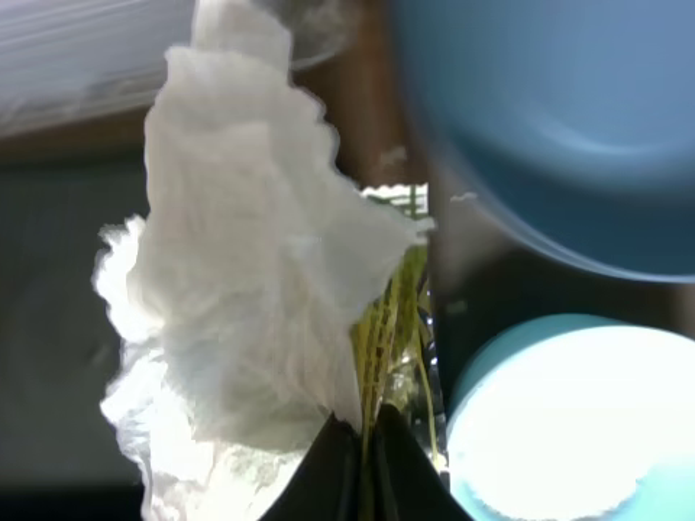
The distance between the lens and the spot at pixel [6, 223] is 21 cm.
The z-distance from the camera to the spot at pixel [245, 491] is 11 cm.
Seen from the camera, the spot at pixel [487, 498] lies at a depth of 23 cm.
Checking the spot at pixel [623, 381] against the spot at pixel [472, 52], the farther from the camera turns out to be the spot at pixel [623, 381].
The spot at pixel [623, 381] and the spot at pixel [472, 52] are 16 cm apart.
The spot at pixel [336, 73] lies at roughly 19 cm from the camera.
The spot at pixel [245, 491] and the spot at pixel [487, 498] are 16 cm apart.
